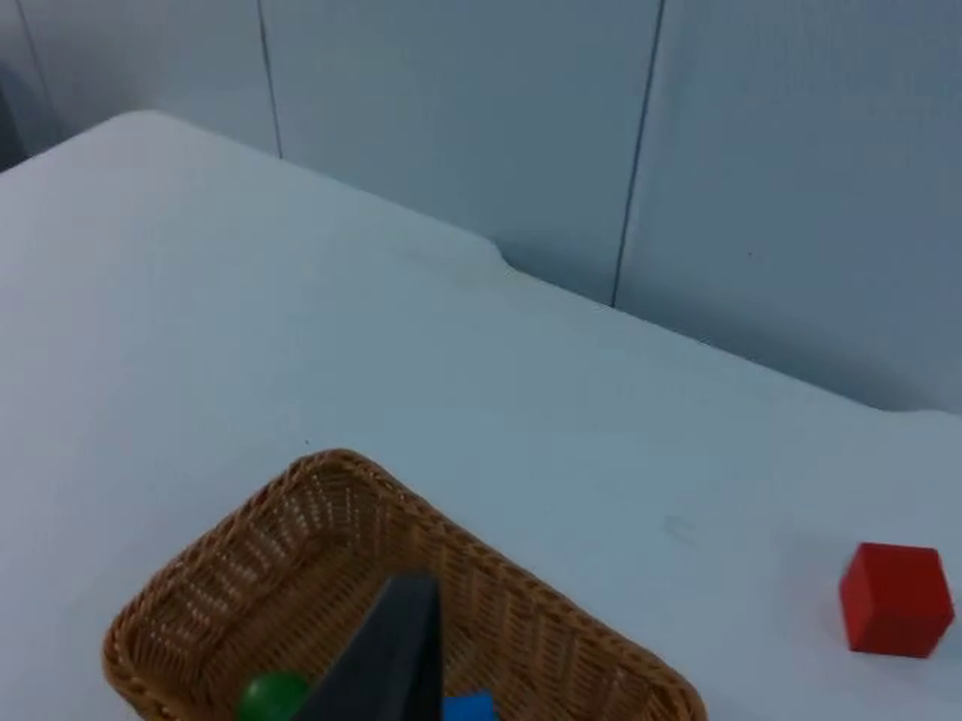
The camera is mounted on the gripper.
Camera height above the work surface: 0.504 meters
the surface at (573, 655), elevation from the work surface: 0.048 meters
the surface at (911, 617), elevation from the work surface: 0.045 meters
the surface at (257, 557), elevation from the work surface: 0.037 meters
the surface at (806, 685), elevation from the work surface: 0.000 meters
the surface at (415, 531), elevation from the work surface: 0.056 meters
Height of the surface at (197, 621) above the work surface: 0.031 meters
